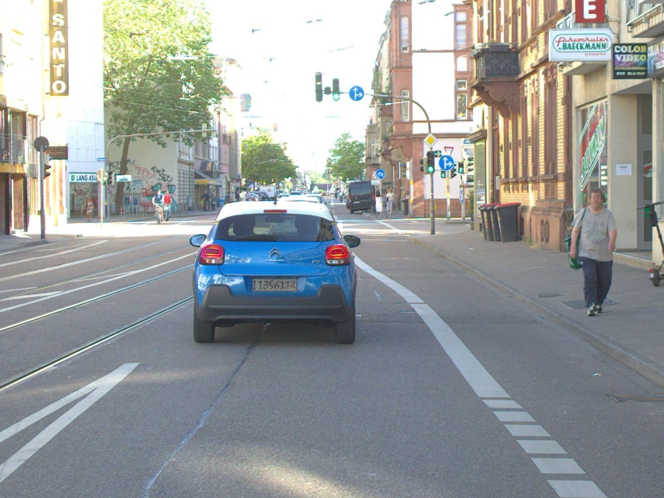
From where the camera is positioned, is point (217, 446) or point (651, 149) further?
point (651, 149)

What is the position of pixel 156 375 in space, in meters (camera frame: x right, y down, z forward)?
(-1.48, 1.06, 13.25)

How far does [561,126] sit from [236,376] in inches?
1028

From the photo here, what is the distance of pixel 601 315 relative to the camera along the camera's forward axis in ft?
62.1

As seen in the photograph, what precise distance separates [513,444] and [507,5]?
42918 millimetres

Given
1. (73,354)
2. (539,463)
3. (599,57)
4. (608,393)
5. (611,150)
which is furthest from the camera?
(611,150)

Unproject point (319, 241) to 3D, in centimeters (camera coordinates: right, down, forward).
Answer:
(-12, -8, 1570)

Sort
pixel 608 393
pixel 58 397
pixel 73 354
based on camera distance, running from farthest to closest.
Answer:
pixel 73 354 → pixel 608 393 → pixel 58 397

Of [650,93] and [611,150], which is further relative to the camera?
[611,150]

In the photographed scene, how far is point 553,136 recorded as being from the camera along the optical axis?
39414 mm

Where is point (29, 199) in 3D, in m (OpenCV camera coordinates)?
(-12.39, -2.00, 64.18)

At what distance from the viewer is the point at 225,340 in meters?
16.2

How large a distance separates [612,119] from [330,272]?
17587 millimetres

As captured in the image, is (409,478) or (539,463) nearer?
(409,478)

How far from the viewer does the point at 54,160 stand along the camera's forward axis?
6759 centimetres

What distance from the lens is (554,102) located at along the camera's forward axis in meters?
39.4

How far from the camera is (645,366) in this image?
47.6ft

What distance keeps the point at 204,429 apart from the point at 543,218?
3234 cm

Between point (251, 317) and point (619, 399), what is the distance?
14.5ft

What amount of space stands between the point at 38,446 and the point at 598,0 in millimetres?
21292

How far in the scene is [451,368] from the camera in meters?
14.2

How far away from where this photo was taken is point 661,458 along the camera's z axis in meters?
9.44

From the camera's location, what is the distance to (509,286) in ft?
86.6
